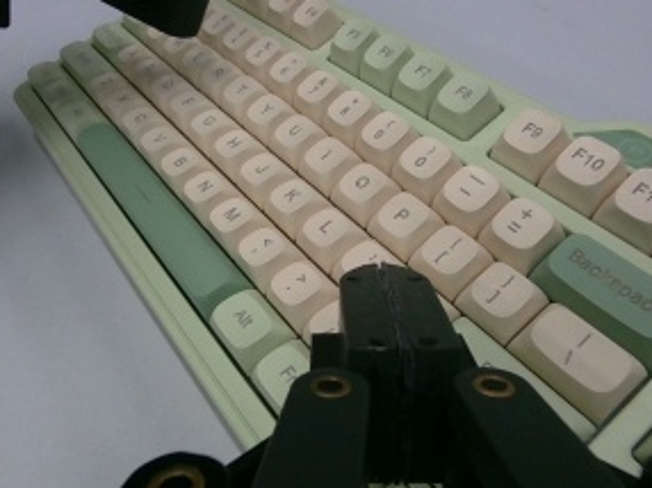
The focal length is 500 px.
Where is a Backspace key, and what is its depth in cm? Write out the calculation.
Location: (616, 299)
Opposite edges: (595, 326), (637, 269)
Apparent size = √((637 − 595)² + (326 − 269)²) = 71 px
Real size ≈ 1.8 cm
Depth = focal length × real size ÷ apparent size = 500 × 1.8 ÷ 71 = 12.7 cm
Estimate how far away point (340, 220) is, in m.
0.155
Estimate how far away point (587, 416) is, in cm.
11.4
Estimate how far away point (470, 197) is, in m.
0.145
